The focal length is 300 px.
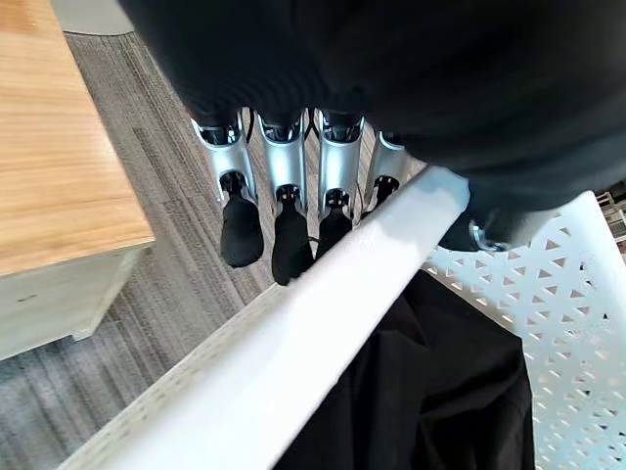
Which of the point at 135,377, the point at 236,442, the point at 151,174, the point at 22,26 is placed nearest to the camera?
the point at 236,442

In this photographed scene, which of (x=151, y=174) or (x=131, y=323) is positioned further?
(x=151, y=174)

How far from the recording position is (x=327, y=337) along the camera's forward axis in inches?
2.65

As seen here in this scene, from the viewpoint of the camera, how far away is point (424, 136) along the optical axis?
0.213 feet

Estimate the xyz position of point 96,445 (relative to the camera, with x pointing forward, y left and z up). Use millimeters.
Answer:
(71, 53, -45)

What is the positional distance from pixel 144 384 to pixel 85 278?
394mm

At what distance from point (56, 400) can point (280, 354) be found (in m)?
0.650

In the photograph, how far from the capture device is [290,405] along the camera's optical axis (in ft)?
0.200

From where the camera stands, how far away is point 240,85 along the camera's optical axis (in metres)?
0.066

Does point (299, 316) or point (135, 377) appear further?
point (135, 377)

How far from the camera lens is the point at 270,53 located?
55mm

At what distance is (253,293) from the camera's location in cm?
82.1

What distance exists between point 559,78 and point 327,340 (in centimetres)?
6.0

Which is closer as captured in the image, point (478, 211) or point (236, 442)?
point (236, 442)

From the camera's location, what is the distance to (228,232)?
0.123 metres

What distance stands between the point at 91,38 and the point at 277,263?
1.043m

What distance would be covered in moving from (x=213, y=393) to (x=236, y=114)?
0.073m

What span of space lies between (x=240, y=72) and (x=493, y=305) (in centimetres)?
17.1

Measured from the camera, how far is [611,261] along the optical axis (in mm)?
124

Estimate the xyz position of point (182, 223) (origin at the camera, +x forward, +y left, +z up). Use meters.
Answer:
(0.758, 0.344, 0.071)

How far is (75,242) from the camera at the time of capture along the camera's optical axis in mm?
252

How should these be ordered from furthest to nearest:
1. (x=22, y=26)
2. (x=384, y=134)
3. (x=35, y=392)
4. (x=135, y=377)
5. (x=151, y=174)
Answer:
1. (x=151, y=174)
2. (x=135, y=377)
3. (x=35, y=392)
4. (x=22, y=26)
5. (x=384, y=134)

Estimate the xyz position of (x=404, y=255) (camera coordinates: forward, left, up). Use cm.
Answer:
(8.0, -2.2, -0.1)
